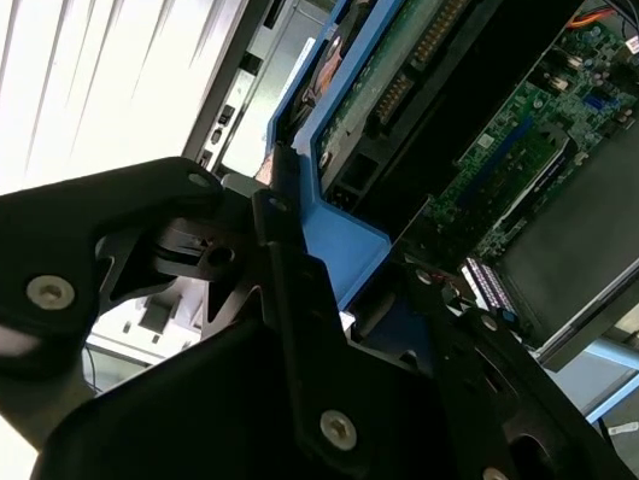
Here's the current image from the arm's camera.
the blue bracket at [341, 240] depth value = 4.9 inches.
sensor-to-pixel [92, 305] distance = 2.7 inches.
pixel [582, 47] distance from viewpoint = 16.6 inches.
camera range to pixel [294, 320] = 3.1 inches.
pixel [50, 147] z-depth = 18.3 inches.
pixel [207, 97]-pixel [30, 332] closer to camera = Pixel [30, 332].
